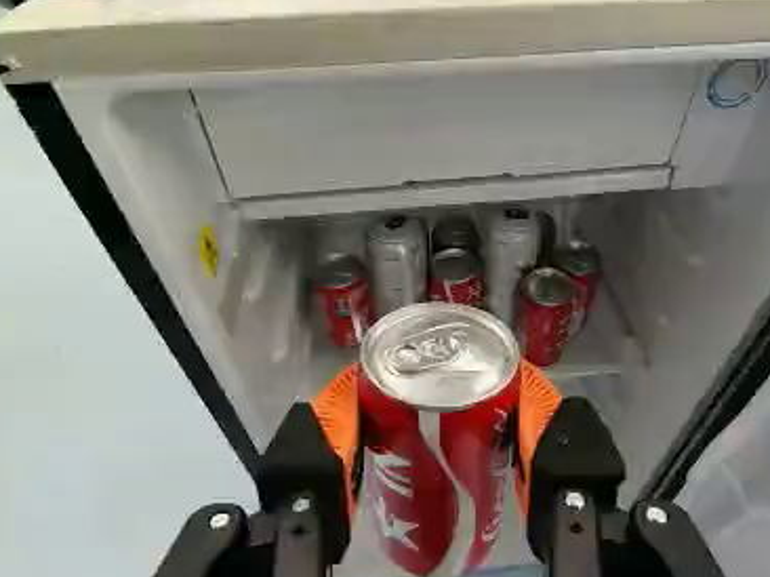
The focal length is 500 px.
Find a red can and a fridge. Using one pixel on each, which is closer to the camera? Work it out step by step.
Red can: pixel (440, 491), depth ~ 18.3 cm
Fridge: pixel (472, 13), depth ~ 21.2 cm
Compare the depths: 18.3 < 21.2
Closer: red can
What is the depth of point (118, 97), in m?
0.232
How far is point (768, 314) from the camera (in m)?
0.378
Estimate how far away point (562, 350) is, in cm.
55.5
